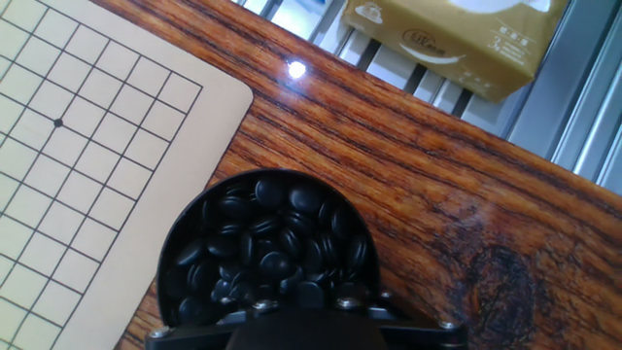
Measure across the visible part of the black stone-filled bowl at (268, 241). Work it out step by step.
Physical size ≈ 12.1 cm
Opposite edges: (160, 257), (366, 228)
Size in the image = √((366 − 160)² + (257 − 228)²) = 208 px
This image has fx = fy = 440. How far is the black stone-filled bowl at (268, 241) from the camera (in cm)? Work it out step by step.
Distance from the camera = focal length × physical size ÷ size in the image = 440 × 12.1 ÷ 208 = 25.6 cm
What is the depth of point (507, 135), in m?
0.336
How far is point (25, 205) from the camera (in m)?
0.288
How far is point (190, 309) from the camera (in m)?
0.254
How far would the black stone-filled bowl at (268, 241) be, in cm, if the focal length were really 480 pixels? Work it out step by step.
Distance from the camera = focal length × physical size ÷ size in the image = 480 × 12.1 ÷ 208 = 27.9 cm
